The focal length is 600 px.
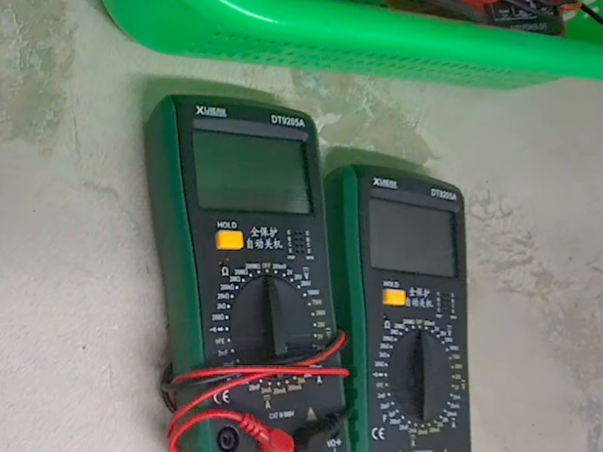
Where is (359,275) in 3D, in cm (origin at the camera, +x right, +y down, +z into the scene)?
(2.5, 2.4, 31.0)

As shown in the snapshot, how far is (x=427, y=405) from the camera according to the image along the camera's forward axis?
0.316m

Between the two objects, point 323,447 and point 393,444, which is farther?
point 393,444

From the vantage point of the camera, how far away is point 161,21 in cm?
26.0

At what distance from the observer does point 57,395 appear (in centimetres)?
23.3

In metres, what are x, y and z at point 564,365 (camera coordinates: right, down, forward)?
(0.167, 0.089, 0.435)

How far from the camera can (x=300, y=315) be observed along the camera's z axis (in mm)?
276

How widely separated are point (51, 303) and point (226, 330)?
0.075 m

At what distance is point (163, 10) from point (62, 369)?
0.476ft

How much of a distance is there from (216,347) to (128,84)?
0.411 feet

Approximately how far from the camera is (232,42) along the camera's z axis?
28.0cm

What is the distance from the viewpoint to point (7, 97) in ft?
0.814

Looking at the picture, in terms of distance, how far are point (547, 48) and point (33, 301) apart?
24.4cm

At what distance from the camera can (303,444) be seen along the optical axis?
253mm

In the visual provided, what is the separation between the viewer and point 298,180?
299 mm

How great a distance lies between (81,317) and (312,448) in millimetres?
112

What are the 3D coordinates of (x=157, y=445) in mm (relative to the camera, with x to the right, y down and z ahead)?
(-65, 92, 255)

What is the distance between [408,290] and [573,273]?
0.184 meters

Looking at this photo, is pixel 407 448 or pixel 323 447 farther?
pixel 407 448

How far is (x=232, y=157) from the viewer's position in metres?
0.278
